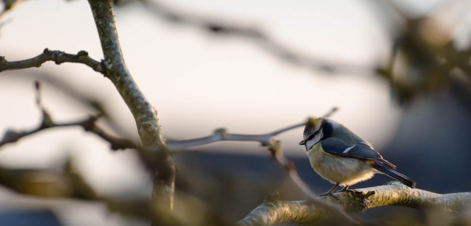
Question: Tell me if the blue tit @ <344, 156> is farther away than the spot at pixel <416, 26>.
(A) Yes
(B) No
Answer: (A) Yes

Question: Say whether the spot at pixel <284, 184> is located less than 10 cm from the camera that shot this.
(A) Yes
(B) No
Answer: (B) No

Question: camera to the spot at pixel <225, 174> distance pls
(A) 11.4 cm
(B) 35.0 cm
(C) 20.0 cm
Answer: (B) 35.0 cm

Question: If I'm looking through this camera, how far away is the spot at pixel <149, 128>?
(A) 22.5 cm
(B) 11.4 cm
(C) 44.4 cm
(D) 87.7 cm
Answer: (C) 44.4 cm

